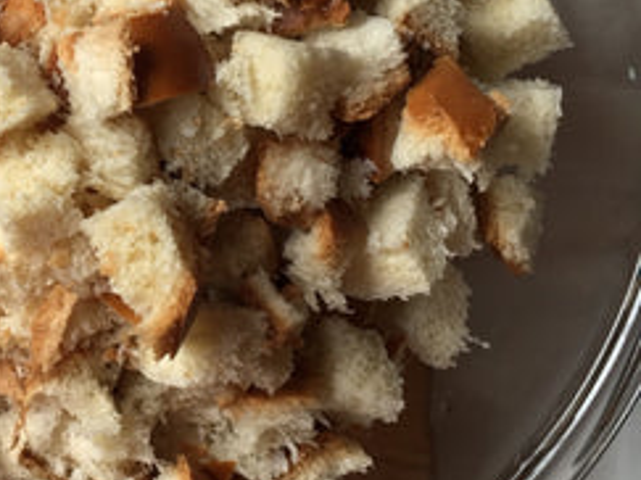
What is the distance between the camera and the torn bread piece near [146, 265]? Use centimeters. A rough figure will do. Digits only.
40

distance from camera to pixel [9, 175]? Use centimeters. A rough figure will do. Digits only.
41

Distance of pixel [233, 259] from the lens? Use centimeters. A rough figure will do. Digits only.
43

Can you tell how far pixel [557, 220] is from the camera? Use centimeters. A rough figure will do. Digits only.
48

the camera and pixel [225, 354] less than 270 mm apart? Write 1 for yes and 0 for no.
0

